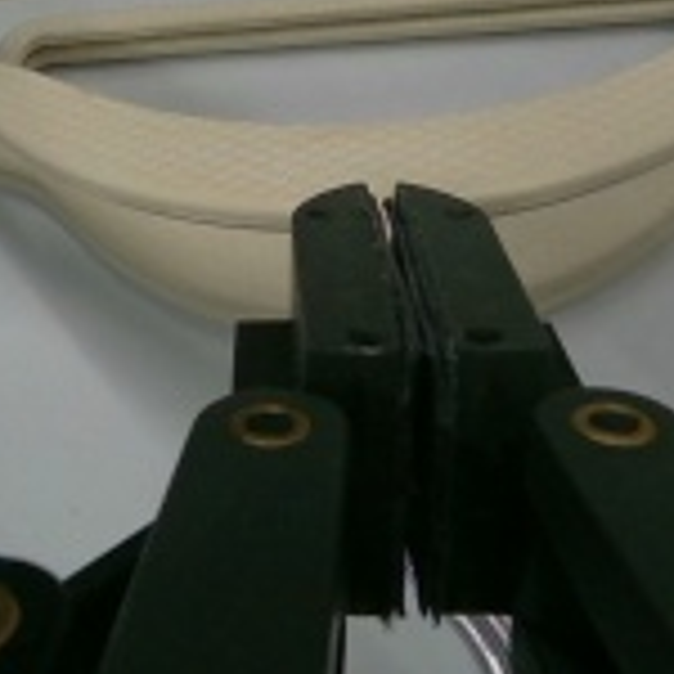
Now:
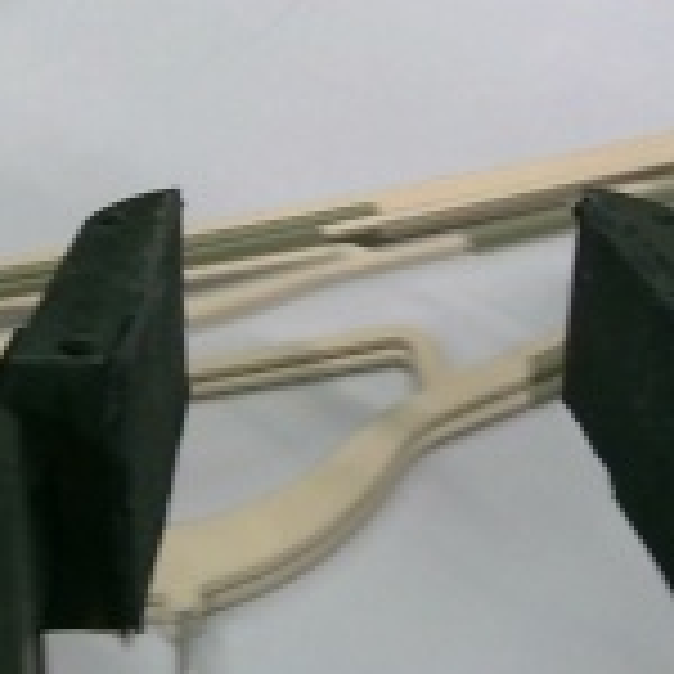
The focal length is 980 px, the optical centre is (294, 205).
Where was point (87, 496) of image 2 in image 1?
on the gripper
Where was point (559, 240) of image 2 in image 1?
out of view
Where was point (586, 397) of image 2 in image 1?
on the gripper
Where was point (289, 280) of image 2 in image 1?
out of view
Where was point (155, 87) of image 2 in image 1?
out of view
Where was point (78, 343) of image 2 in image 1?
on the gripper
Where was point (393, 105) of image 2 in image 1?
out of view
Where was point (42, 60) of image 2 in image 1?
out of view
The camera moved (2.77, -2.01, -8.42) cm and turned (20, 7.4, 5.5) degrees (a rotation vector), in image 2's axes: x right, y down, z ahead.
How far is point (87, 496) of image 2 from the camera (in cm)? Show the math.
In image 1: it moves with the camera, so can't triangulate
Estimated depth ~ 7.4 cm
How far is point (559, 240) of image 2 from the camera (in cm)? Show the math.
In image 1: out of view, so can't triangulate
Estimated depth ~ 31.4 cm
